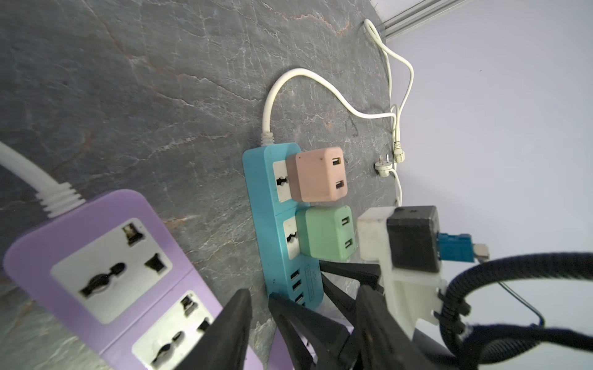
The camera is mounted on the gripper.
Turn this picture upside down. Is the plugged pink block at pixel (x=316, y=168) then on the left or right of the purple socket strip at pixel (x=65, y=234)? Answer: left
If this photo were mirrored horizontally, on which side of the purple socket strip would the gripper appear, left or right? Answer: left
